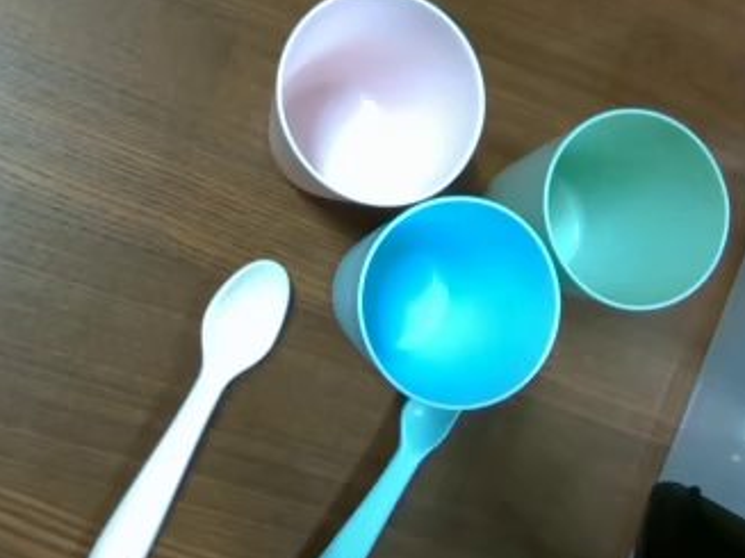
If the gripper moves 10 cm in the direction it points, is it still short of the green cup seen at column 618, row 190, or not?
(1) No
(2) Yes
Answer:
2
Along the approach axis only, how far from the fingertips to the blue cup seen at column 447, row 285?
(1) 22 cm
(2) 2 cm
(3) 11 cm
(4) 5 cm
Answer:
1
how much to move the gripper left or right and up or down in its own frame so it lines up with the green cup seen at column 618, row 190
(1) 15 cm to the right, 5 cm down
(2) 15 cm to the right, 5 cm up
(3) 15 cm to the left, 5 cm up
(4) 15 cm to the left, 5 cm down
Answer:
1
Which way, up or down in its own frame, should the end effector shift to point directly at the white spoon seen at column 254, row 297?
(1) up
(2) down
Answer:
2
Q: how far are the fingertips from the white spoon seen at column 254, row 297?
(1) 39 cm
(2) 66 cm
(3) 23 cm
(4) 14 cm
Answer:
3
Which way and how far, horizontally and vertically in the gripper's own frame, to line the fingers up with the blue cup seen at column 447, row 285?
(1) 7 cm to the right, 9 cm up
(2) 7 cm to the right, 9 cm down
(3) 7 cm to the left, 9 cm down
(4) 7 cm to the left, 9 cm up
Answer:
2
